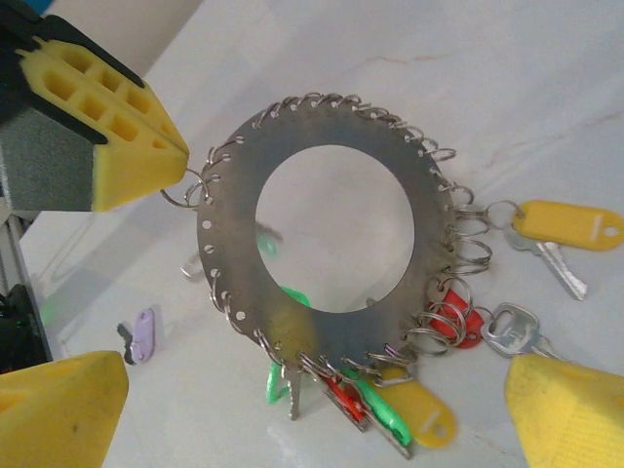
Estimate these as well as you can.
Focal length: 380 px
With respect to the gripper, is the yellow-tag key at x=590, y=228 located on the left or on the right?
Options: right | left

right

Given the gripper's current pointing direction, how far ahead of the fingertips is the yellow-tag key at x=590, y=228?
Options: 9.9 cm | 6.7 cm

9.9 cm

